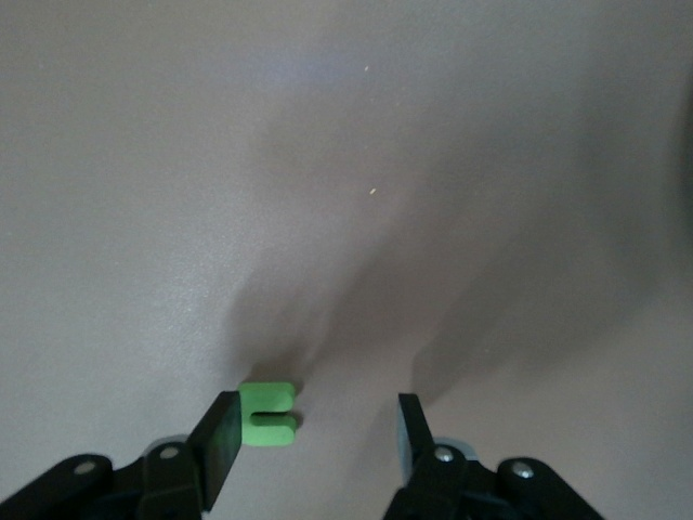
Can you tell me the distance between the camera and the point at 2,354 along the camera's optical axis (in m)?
0.167

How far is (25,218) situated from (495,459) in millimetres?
210

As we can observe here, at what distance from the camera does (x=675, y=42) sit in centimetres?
14.8

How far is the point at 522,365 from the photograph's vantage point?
0.546ft

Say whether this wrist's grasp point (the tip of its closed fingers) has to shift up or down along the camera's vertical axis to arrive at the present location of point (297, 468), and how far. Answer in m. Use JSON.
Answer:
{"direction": "down", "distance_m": 0.026}

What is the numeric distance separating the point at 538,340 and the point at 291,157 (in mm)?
119

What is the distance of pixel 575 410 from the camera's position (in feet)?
0.555

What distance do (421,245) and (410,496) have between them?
9.1 cm

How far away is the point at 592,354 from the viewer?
166 millimetres

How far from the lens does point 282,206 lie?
0.158m

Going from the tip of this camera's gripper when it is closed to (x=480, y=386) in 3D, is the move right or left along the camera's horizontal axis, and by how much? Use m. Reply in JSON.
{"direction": "right", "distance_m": 0.063}

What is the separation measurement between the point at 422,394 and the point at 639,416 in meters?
0.090

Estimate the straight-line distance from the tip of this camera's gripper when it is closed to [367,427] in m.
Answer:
0.021

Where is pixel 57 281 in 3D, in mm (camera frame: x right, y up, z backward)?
(-114, -8, -163)

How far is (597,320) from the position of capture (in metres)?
0.163

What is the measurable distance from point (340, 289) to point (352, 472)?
7.8 centimetres

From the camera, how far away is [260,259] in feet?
0.527

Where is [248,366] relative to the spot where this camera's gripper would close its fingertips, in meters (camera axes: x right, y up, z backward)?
(-0.029, 0.018, -0.003)

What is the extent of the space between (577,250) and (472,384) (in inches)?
2.59

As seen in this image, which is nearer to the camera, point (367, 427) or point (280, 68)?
point (280, 68)

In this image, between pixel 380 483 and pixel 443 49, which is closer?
pixel 443 49

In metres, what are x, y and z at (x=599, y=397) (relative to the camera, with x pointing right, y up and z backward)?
(0.101, -0.055, -0.168)

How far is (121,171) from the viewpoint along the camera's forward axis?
0.156 meters

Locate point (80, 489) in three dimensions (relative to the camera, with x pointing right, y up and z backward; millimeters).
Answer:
(-64, -54, -99)
